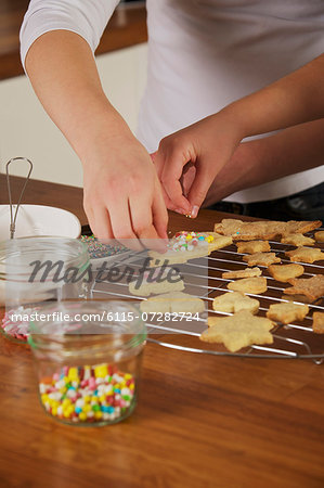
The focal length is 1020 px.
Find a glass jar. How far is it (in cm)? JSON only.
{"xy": [88, 360], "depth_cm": 65.7}
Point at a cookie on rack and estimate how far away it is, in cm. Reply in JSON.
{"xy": [189, 247], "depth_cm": 88.0}
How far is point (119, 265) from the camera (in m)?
0.85
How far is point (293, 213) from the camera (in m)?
1.12
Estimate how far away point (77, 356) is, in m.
0.65
